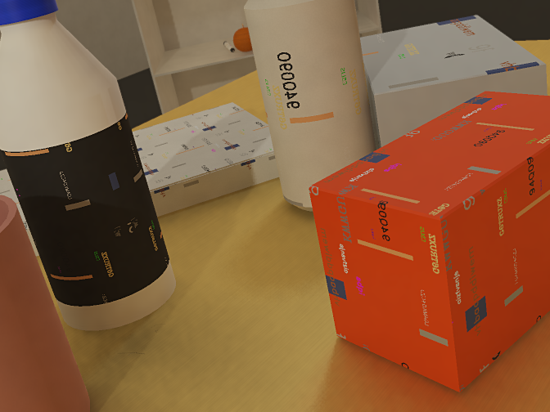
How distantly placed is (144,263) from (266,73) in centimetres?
13.2

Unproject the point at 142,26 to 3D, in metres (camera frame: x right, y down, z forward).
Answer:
(-0.324, -0.437, 1.688)

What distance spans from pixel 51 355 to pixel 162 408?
5.1 cm

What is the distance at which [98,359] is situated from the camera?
330 millimetres

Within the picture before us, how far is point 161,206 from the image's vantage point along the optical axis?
47.4 cm

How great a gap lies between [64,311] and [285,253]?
123 mm

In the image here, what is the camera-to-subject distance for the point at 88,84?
0.317 m

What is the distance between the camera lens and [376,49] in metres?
0.504

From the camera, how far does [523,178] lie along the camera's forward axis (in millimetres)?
261

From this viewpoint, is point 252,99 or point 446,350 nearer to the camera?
point 446,350

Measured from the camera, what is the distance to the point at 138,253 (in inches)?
13.70

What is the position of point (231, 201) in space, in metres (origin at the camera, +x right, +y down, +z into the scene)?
(-0.030, -0.003, 0.475)

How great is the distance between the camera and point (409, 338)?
270mm

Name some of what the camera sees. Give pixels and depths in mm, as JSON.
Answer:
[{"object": "box", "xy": [468, 229], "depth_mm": 244}, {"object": "bottle", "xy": [75, 170], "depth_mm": 320}]

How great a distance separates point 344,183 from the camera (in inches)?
10.80

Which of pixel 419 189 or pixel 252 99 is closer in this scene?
pixel 419 189
